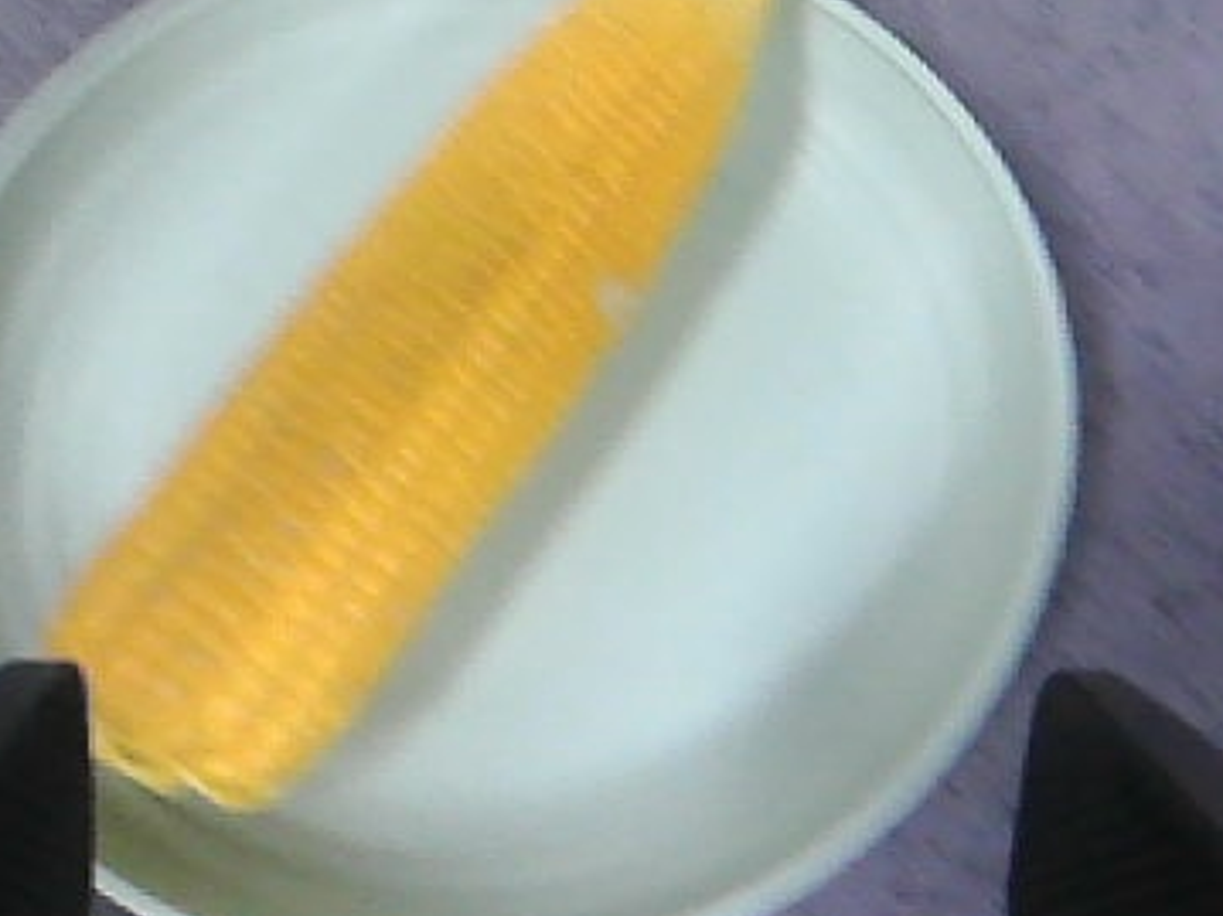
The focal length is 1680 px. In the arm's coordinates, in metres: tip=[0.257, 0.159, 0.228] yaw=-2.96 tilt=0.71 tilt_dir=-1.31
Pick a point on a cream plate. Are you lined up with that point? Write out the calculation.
Cream plate: at (754, 601)
Where the gripper would land if lowered straight down: (608, 878)
Gap right in the picture ~ 0.024 m
Gap up in the picture ~ 0.045 m
Picture right, in the arm's axes = (cos(yaw), sin(yaw)) = (cos(-2.96), sin(-2.96)) = (-0.984, -0.181)
Picture up, in the arm's axes = (-sin(yaw), cos(yaw)) = (0.181, -0.984)
Move = gap right * picture right + gap up * picture up = 0.024 * (-0.984, -0.181) + 0.045 * (0.181, -0.984) = (-0.015, -0.049) m
Goal = tip + move = (0.257, 0.159) + (-0.015, -0.049) = (0.242, 0.110) m
Distance to move = sqrt((-0.015)**2 + (-0.049)**2) = 0.051 m
Lined up (within 0.02 m)? 0.051 >= 0.02, so no
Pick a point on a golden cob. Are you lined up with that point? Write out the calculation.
Golden cob: at (240, 618)
Where the gripper would land if lowered straight down: (608, 878)
Gap right in the picture ~ -0.053 m
Gap up in the picture ~ 0.033 m
Picture right, in the arm's axes = (cos(yaw), sin(yaw)) = (cos(-2.96), sin(-2.96)) = (-0.984, -0.181)
Picture up, in the arm's axes = (-sin(yaw), cos(yaw)) = (0.181, -0.984)
Move = gap right * picture right + gap up * picture up = -0.053 * (-0.984, -0.181) + 0.033 * (0.181, -0.984) = (0.058, -0.023) m
Goal = tip + move = (0.257, 0.159) + (0.058, -0.023) = (0.315, 0.136) m
Distance to move = sqrt(0.058**2 + (-0.023)**2) = 0.062 m
Lined up (within 0.02 m)? 0.062 >= 0.02, so no
